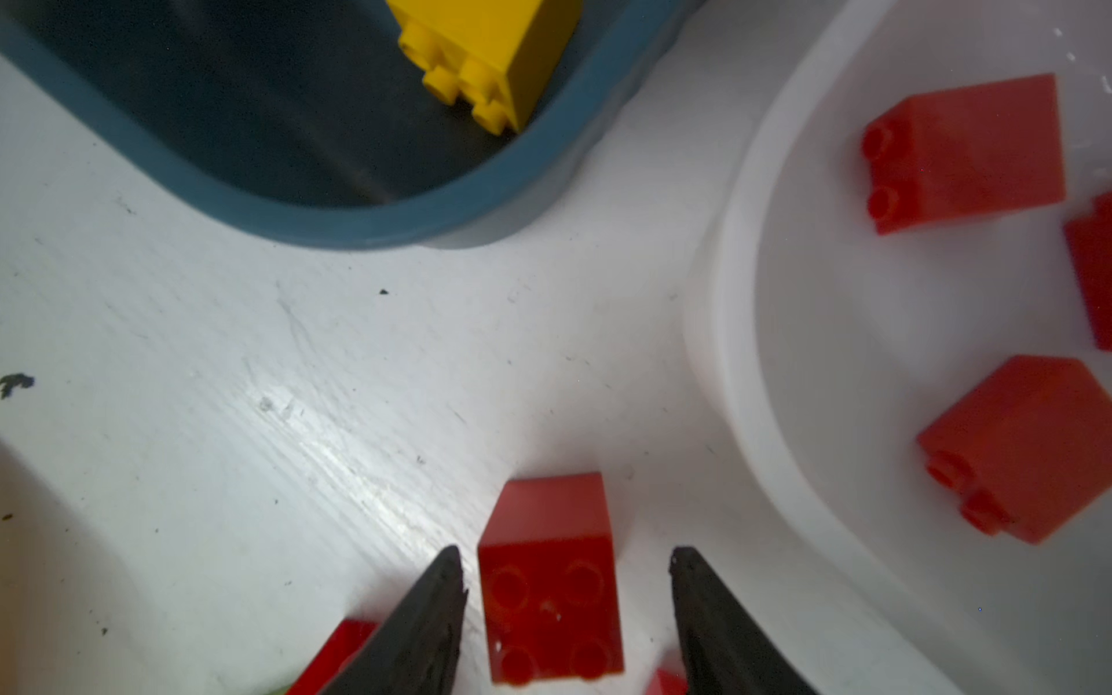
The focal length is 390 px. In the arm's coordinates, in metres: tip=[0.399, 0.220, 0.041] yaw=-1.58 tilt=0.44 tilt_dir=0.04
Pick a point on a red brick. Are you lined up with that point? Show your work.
Red brick: pixel (551, 602)
Going straight down, the gripper lands at: (558, 568)
Offset right in the picture ≈ -0.002 m
Offset up in the picture ≈ -0.003 m
Picture right, in the arm's axes = (cos(yaw), sin(yaw)) = (cos(-1.58), sin(-1.58)) = (-0.009, -1.000)
Picture up, in the arm's axes = (-sin(yaw), cos(yaw)) = (1.000, -0.009)
Move = offset right × picture right + offset up × picture up = -0.002 × (-0.009, -1.000) + (-0.003) × (1.000, -0.009) = (-0.003, 0.002) m
New position = tip + move = (0.399, 0.220) + (-0.003, 0.002) = (0.396, 0.222) m
Length of the move = √((-0.003)² + 0.002²) = 0.004 m
Lined up (within 0.02 m)? 0.004 < 0.02, so yes
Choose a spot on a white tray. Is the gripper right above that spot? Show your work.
White tray: pixel (731, 361)
Going straight down, the gripper lands at: (558, 568)
Offset right in the picture ≈ 0.029 m
Offset up in the picture ≈ 0.049 m
Picture right, in the arm's axes = (cos(yaw), sin(yaw)) = (cos(-1.58), sin(-1.58)) = (-0.009, -1.000)
Picture up, in the arm's axes = (-sin(yaw), cos(yaw)) = (1.000, -0.009)
Move = offset right × picture right + offset up × picture up = 0.029 × (-0.009, -1.000) + 0.049 × (1.000, -0.009) = (0.049, -0.029) m
New position = tip + move = (0.399, 0.220) + (0.049, -0.029) = (0.448, 0.191) m
Length of the move = √(0.049² + (-0.029)²) = 0.057 m
Lined up (within 0.02 m)? 0.057 ≥ 0.02, so no
